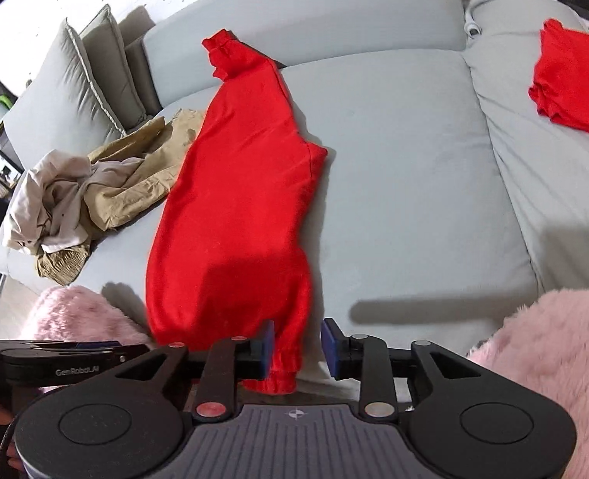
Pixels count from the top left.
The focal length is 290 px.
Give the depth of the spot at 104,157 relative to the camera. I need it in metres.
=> 0.469
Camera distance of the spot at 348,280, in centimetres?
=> 24.7
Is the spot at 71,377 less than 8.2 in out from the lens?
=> yes
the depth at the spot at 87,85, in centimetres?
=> 57.3
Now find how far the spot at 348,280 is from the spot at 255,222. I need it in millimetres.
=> 112
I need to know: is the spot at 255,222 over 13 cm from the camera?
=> yes
